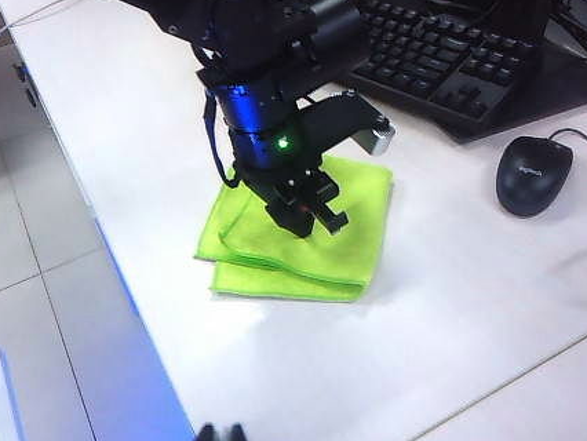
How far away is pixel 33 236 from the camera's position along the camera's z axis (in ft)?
5.497

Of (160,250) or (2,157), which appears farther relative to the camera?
(2,157)

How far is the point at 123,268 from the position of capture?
587 millimetres

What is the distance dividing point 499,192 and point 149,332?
351 millimetres

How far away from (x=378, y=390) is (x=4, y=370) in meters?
0.294

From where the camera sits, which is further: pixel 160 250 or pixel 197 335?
pixel 160 250

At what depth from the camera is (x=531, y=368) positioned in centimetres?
49.7

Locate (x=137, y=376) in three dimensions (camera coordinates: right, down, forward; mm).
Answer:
(-335, 334, 1356)

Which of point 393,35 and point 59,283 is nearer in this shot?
point 393,35

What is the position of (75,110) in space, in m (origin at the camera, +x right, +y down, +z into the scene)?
(-0.271, -0.136, 0.768)

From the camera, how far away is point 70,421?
129.8 cm

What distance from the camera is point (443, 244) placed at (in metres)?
0.584

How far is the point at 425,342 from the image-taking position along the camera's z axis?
0.515 meters

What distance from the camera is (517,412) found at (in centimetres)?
47.1

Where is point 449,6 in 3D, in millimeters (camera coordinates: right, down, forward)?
(212, -291, 843)

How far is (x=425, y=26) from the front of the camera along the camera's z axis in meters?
0.747

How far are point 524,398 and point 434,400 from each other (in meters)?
0.065

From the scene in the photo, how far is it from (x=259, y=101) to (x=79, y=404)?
108.4 cm

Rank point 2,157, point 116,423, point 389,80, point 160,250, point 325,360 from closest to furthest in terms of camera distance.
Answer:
point 325,360 < point 160,250 < point 389,80 < point 116,423 < point 2,157

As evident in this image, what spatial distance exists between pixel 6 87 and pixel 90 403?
1.361 meters

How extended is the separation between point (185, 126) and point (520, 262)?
0.397 m

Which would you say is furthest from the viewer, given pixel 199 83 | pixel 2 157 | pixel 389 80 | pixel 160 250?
pixel 2 157

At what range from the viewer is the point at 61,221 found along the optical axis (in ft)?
5.614
